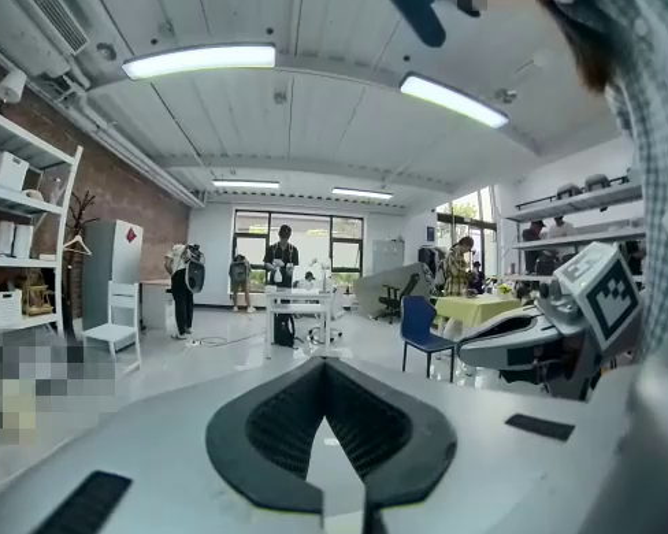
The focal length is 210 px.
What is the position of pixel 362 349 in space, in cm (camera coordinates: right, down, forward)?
(38.1, 110.8, 266.2)

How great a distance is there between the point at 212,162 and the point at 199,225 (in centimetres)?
218.1

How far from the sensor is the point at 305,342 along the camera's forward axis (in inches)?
111.39

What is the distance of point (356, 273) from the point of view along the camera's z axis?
5484 mm

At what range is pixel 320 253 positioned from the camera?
526.2cm

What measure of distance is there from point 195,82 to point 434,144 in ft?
9.927

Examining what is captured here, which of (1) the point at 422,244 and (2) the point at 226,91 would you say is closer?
(2) the point at 226,91

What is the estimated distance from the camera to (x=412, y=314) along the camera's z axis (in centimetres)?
196.9

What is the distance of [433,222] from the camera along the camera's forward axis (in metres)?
5.837

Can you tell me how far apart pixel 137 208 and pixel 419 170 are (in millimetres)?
4778

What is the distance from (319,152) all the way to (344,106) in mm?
1037

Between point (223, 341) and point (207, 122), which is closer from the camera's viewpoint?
point (207, 122)

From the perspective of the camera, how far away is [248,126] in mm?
2186

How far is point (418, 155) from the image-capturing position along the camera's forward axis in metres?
2.854

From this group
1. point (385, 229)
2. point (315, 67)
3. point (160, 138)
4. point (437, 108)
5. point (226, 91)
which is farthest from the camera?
point (385, 229)

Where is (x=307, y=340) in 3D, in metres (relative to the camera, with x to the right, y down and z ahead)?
(-0.387, 1.092, 2.962)

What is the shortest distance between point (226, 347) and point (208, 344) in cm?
27.5

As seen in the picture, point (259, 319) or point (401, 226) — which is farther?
point (401, 226)

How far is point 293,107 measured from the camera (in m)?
1.916

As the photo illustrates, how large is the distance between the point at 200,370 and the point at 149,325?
1.824 meters

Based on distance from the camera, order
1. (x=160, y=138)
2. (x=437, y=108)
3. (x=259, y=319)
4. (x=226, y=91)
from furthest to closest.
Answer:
(x=259, y=319) → (x=160, y=138) → (x=437, y=108) → (x=226, y=91)

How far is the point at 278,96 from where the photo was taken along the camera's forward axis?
1714mm

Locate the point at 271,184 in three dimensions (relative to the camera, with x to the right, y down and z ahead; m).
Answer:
(-1.054, -1.417, 3.266)
